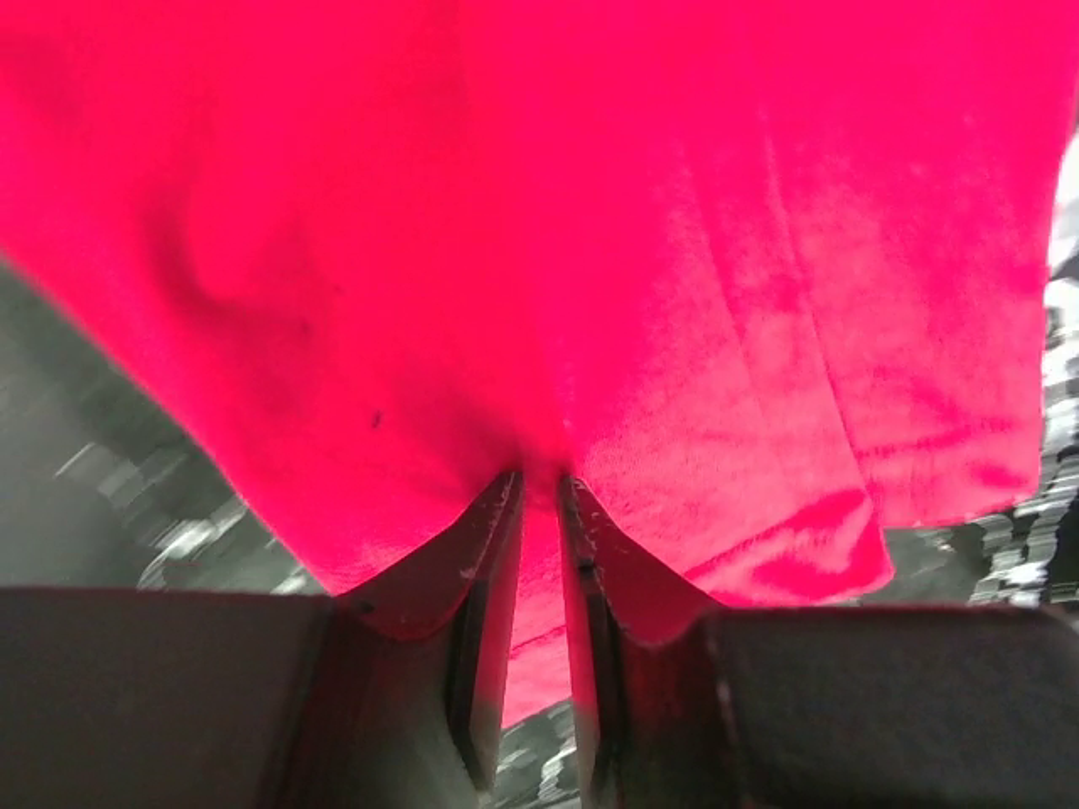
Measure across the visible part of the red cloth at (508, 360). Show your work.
Physical size ≈ 19.6 cm
Edge pixels: (117, 360), (1037, 360)
Apparent size = 1037 - 117 = 920 px
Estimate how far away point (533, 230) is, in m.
0.120
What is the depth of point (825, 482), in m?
0.159
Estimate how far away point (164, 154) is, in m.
0.104
